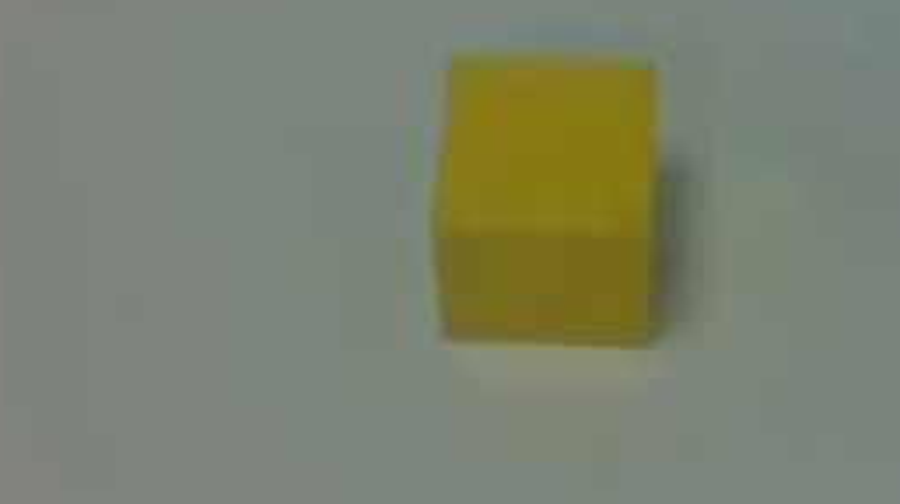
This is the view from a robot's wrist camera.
Question: What's the camera's distance to the yellow cube located at (544, 190)? Give it in inches. Roughly is fine.
Answer: ~15 in

